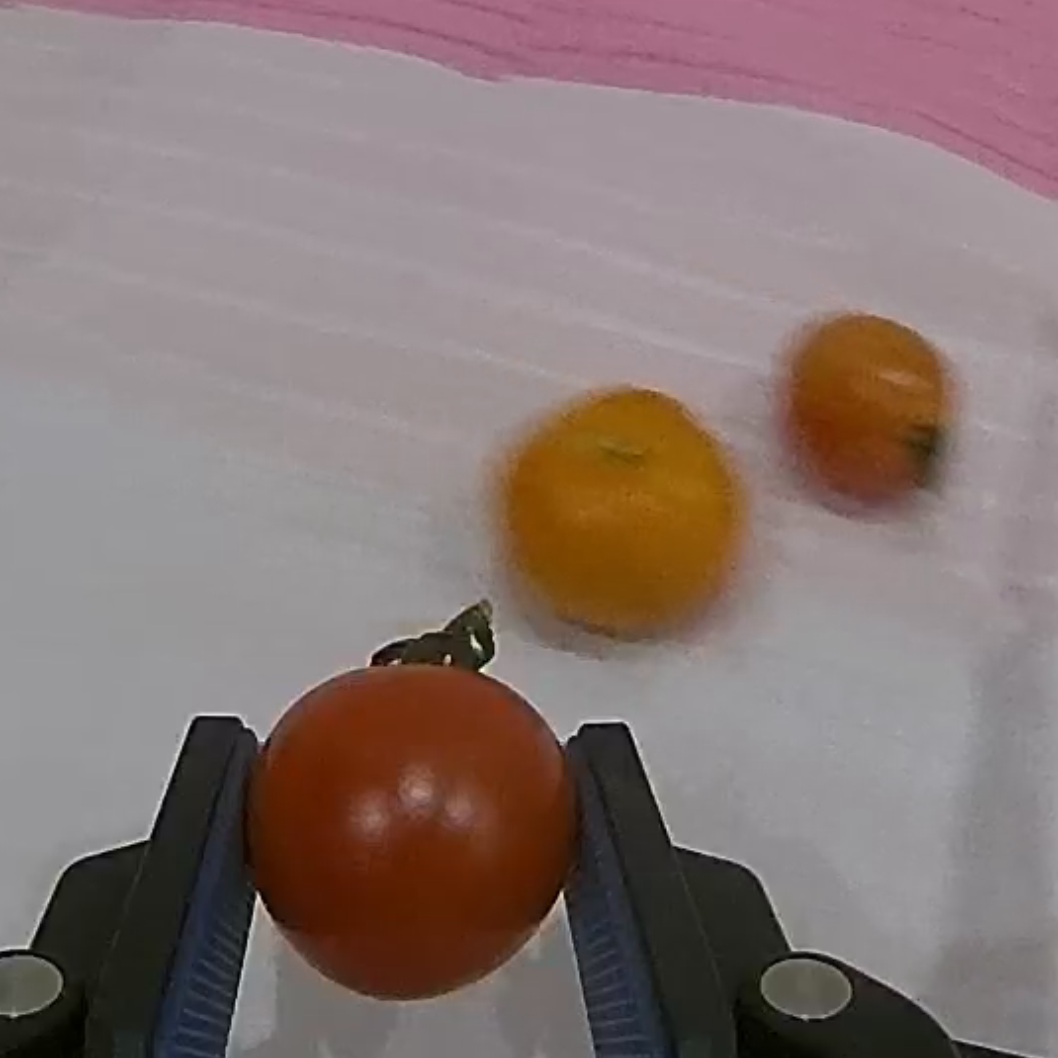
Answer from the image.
- Teleop here, how wide is the red tomato at (414, 792) so I can set the jaws?
A. 2.9 cm
B. 4.9 cm
- A
- Compute the depth of the red tomato at (414, 792) in camera coordinates.
A. 19.1 cm
B. 9.9 cm
- B
- For the log: distance between the red tomato at (414, 792) and the small orange tomato at (865, 380)?
A. 13.3 cm
B. 24.1 cm
C. 7.3 cm
- A
